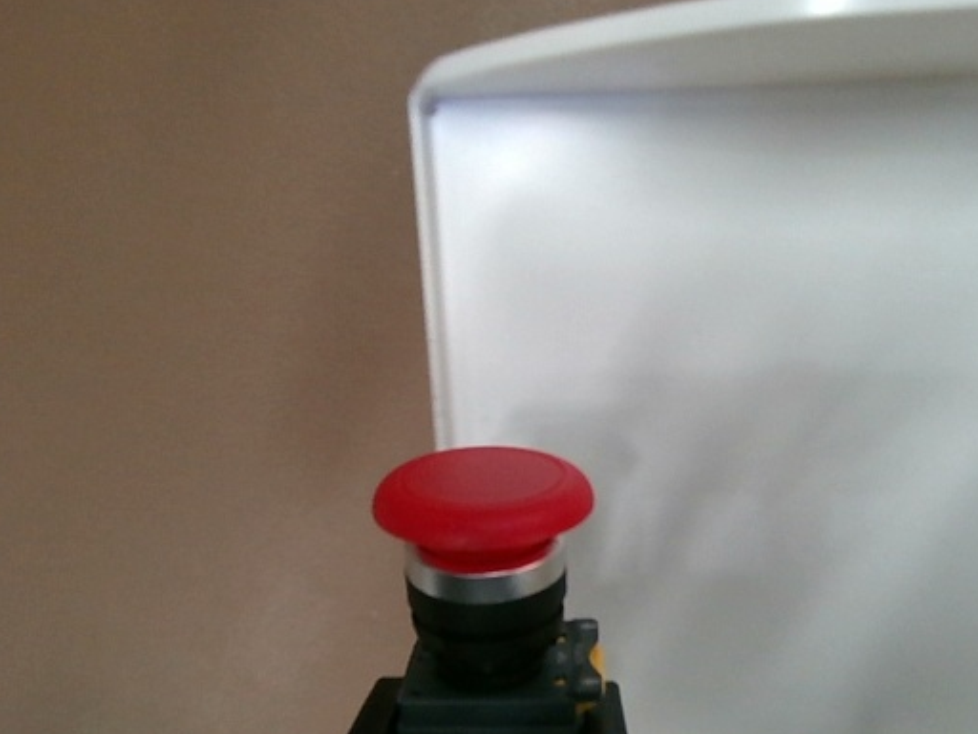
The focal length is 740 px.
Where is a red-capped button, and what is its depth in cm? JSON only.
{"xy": [478, 509], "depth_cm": 12.5}
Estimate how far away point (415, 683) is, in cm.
13.7
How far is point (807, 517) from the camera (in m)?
0.220
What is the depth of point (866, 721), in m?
0.240
